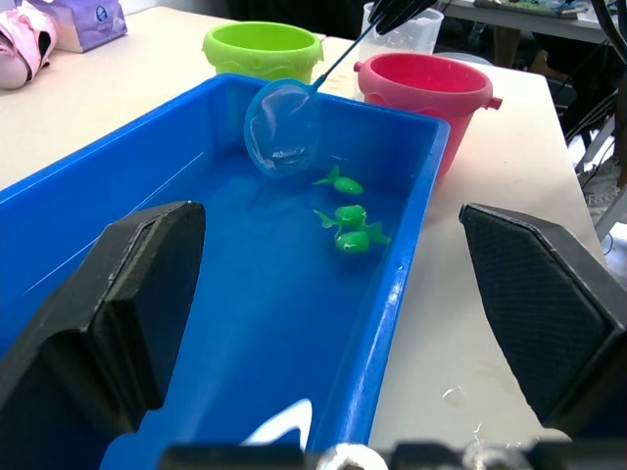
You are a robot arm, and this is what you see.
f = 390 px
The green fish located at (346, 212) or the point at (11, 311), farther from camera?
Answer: It's the green fish located at (346, 212).
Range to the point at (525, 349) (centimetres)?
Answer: The depth is 7.3 centimetres.
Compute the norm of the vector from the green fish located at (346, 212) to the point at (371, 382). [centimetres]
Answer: Roughly 16.2 centimetres in a straight line.
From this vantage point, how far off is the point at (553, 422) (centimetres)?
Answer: The camera is 6.7 centimetres from the point at (553, 422).
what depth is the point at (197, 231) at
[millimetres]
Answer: 92 millimetres or so.
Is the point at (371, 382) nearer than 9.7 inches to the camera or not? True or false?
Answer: True
